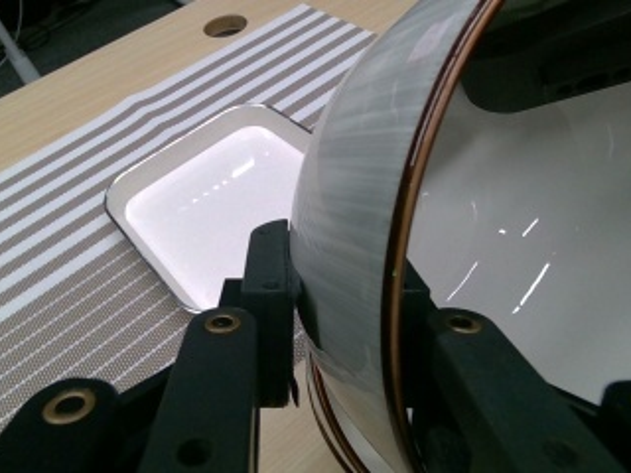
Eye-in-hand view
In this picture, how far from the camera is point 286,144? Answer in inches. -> It's roughly 13.4 inches from the lens.
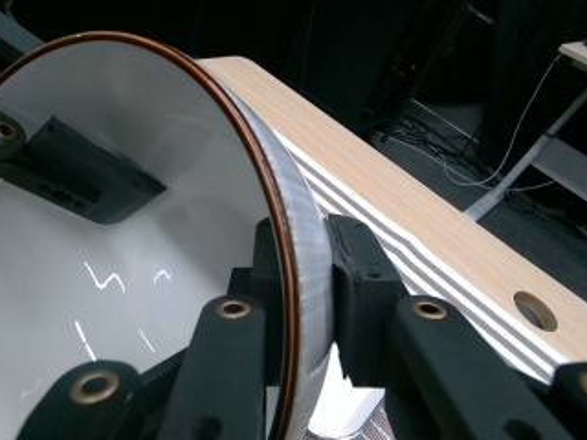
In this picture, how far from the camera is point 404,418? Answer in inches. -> It's roughly 2.6 inches from the lens.
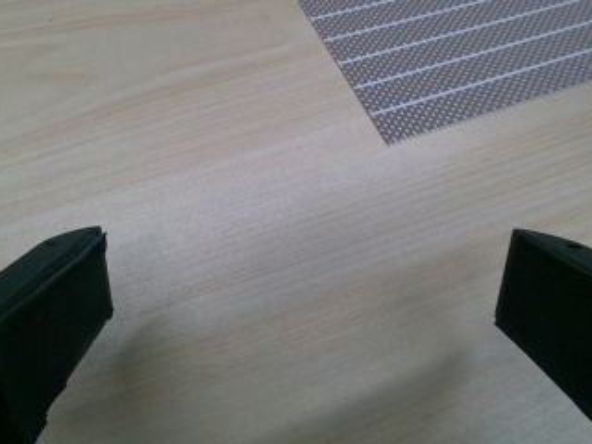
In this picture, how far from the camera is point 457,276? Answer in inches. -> It's roughly 4.5 inches from the lens.
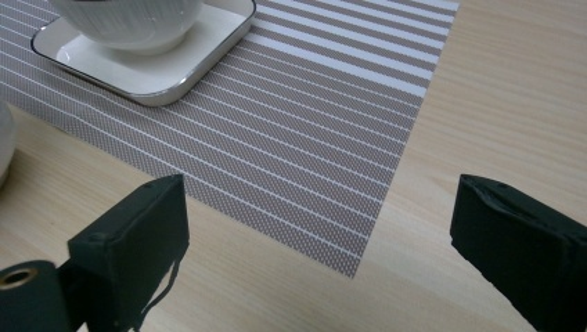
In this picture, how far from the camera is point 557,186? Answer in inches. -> It's roughly 7.5 inches from the lens.
